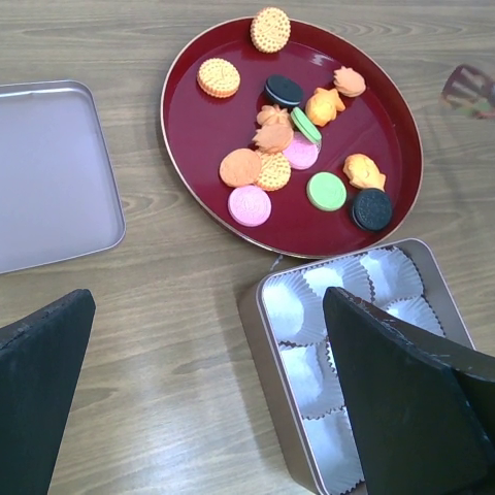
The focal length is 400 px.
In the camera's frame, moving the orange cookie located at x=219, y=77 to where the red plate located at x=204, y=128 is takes 16 millimetres to the left, 60 millimetres down and 12 millimetres back.
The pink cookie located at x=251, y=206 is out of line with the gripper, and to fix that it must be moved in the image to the left.
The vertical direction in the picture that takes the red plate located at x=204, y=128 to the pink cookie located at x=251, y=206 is down.
